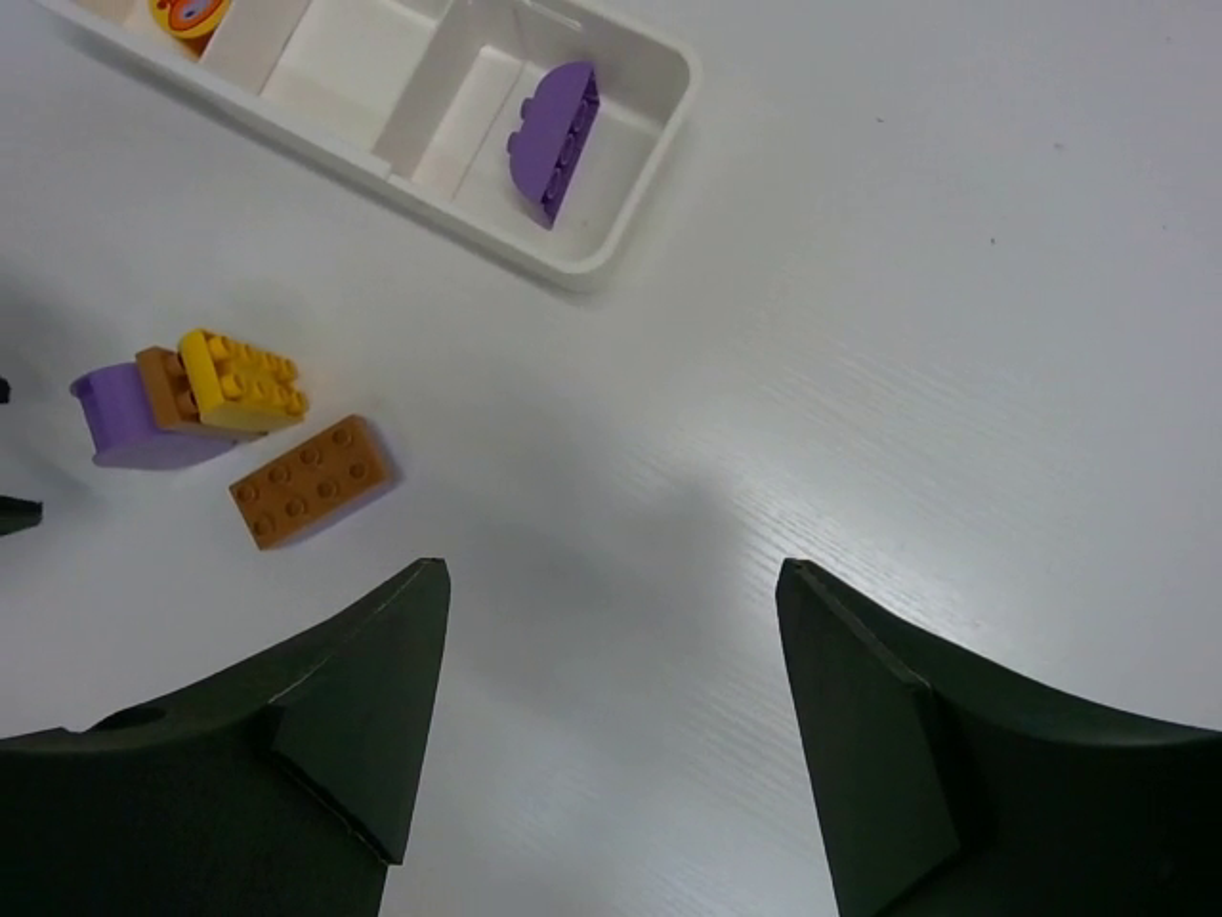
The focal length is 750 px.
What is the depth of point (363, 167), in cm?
28.4
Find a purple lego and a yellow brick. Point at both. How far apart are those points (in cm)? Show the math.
Purple lego: pixel (562, 109), depth ~ 30.5 cm
Yellow brick: pixel (243, 386), depth ~ 29.2 cm
Gap in the image plane ~ 16.9 cm
Depth gap = 30.5 - 29.2 = 1.3 cm
Total distance = sqrt(gap in the image plane**2 + depth gap**2) = sqrt(16.9**2 + 1.3**2) = 16.9 cm
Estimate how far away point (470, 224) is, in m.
0.284
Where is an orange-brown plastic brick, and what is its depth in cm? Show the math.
Position in the image: (337, 469)
Edges: (246, 521), (378, 445)
Apparent size = sqrt((378 - 246)**2 + (521 - 445)**2) = 152 px
Physical size ~ 6.5 cm
Distance = focal length * physical size / apparent size = 750 * 6.5 / 152 = 32.1 cm
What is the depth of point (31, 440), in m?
0.351
